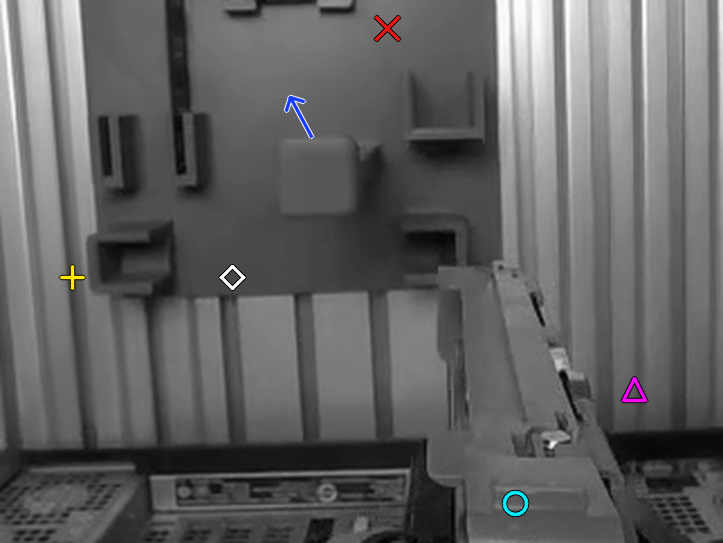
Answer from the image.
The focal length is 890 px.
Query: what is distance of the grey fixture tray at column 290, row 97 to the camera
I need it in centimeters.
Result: 44.9
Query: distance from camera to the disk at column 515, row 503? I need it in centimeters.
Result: 11.9
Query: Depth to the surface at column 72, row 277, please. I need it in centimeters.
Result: 47.5
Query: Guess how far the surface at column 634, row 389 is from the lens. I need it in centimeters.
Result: 46.4
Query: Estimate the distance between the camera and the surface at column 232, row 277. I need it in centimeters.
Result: 46.5
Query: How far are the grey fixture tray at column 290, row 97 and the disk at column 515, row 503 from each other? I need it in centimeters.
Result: 35.5
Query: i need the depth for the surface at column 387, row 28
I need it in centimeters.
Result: 44.0
